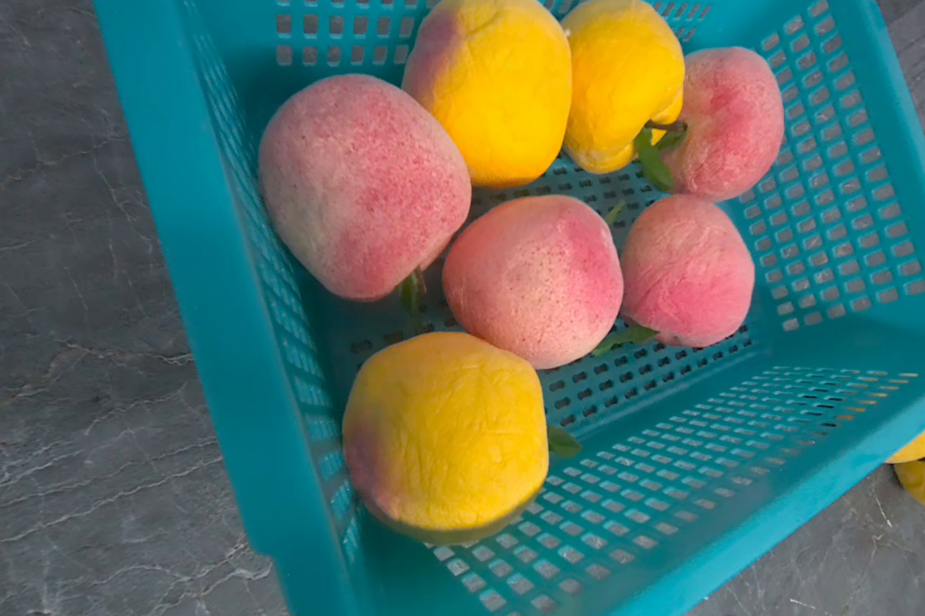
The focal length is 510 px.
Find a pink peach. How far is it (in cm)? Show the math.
Location: (365, 178)
Opposite edges: (286, 245), (432, 117)
Size in pixels = sqrt((432 - 286)**2 + (245 - 117)**2) = 194 px
Real size ~ 6.5 cm
Depth = focal length * real size / size in pixels = 510 * 6.5 / 194 = 17.1 cm
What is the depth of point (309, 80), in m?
0.226
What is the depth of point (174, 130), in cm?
11.8
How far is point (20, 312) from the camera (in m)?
0.182
